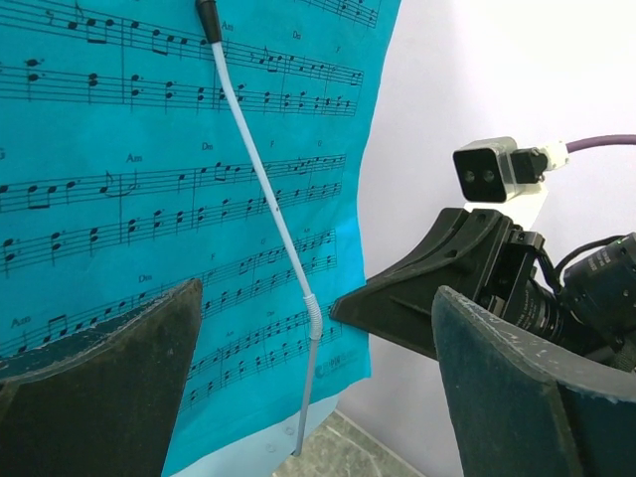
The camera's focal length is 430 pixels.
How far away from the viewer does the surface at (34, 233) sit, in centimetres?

11.4 centimetres

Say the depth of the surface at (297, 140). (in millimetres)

189 millimetres

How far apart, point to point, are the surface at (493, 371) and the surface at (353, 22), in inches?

6.3 inches

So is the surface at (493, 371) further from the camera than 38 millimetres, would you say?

yes

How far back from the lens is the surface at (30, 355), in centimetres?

8.4 centimetres

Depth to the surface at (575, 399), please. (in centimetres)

6.0 centimetres

